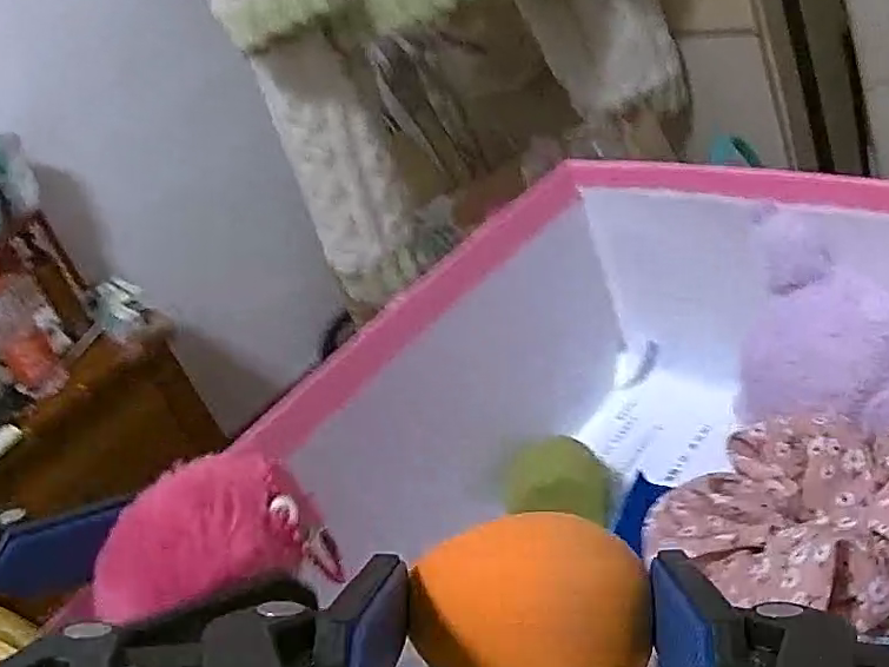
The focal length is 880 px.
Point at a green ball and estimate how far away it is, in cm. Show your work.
Pixel: (554, 480)
Edge pixels: (506, 469), (616, 488)
Apparent size = sqrt((616 - 506)^2 + (488 - 469)^2) = 112 px
Actual size: about 4.2 cm
Depth = focal length * actual size / apparent size = 880 * 4.2 / 112 = 33.0 cm
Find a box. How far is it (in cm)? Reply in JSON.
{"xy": [829, 184], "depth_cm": 26.8}
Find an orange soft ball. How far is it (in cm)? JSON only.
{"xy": [529, 622], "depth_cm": 13.0}
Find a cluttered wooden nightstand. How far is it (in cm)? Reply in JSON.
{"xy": [66, 408], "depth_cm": 97.7}
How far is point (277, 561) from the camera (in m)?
0.169
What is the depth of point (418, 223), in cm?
106.1
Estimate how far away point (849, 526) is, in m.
0.222
